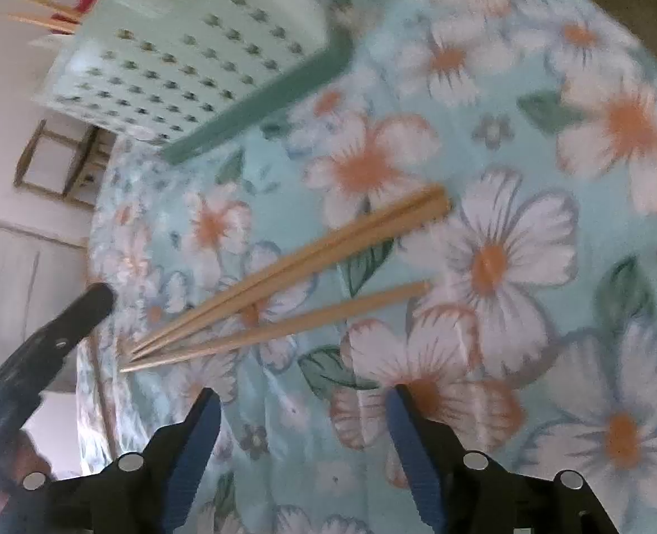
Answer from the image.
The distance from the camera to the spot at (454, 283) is 0.11 metres.
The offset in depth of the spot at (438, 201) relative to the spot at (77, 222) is -1.34 metres.
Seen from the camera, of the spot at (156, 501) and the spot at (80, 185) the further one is the spot at (80, 185).
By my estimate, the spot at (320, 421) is 0.13 metres from the camera.
